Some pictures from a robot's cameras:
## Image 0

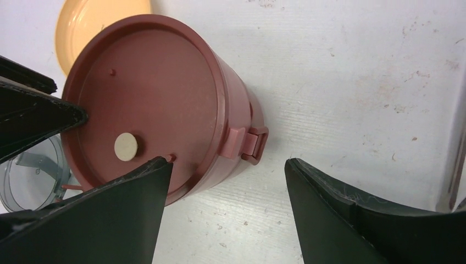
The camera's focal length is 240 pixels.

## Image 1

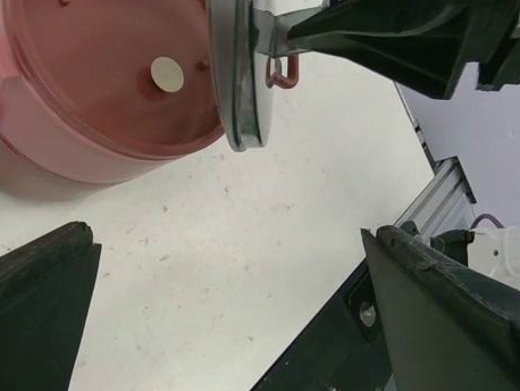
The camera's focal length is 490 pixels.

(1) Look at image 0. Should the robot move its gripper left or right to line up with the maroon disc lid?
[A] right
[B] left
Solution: [B]
